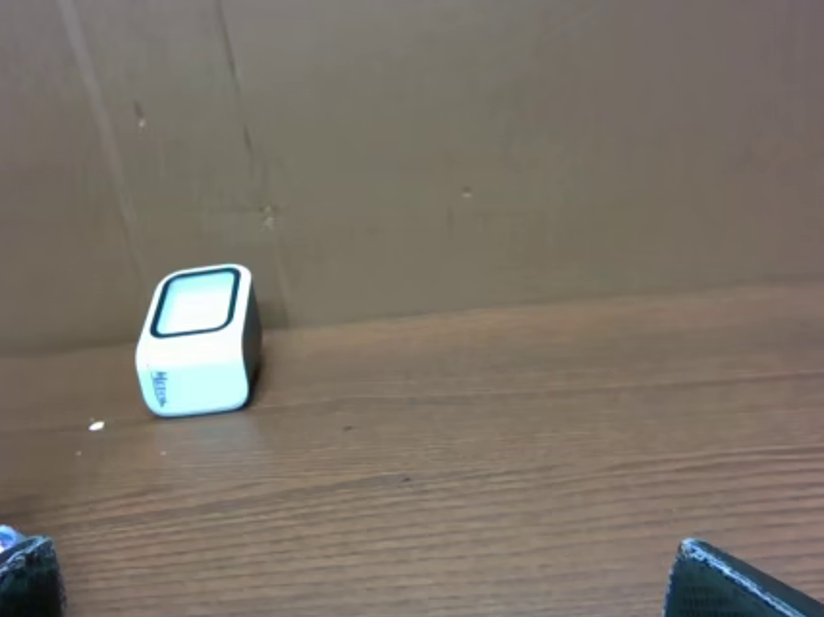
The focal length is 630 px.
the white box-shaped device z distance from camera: 20 in.
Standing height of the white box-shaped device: 3 in.
